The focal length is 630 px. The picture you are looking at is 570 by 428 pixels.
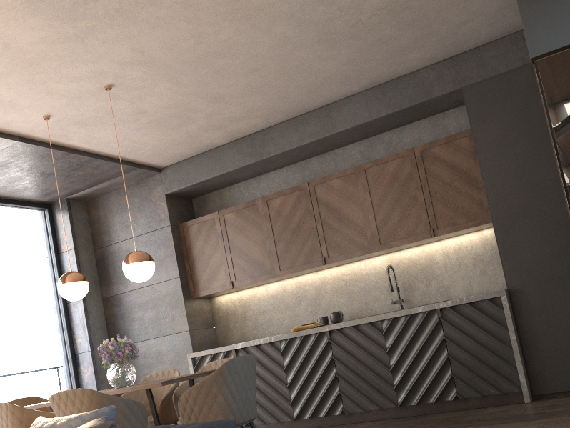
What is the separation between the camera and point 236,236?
22.4ft

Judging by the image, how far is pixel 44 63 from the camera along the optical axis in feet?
14.8

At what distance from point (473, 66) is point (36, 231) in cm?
503

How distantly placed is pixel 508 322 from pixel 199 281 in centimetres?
338

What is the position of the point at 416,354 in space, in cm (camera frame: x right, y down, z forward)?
(117, 124, 550)

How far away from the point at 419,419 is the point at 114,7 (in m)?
3.92

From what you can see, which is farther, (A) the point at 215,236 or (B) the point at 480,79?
(A) the point at 215,236

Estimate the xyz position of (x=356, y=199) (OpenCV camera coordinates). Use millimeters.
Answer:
(695, -136, 6194)

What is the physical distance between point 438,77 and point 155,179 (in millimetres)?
3321

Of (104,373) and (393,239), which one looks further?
(104,373)

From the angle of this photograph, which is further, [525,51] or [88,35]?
[525,51]

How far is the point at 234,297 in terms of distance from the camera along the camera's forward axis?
7.19m

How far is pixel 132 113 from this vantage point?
5.60 m

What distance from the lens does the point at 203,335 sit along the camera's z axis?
7.05m

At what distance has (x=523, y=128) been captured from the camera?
5.34 metres

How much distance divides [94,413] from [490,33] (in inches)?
173

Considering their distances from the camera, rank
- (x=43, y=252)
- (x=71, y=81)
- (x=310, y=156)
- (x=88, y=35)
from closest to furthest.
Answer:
(x=88, y=35) < (x=71, y=81) < (x=310, y=156) < (x=43, y=252)

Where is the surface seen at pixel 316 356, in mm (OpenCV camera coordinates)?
(307, 1380, 5996)

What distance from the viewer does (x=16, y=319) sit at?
265 inches

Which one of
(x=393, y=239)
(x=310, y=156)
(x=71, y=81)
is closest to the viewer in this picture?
(x=71, y=81)

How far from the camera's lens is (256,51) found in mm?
4934

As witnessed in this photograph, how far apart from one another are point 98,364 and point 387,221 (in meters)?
3.72

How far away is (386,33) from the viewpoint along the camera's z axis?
5.05 m
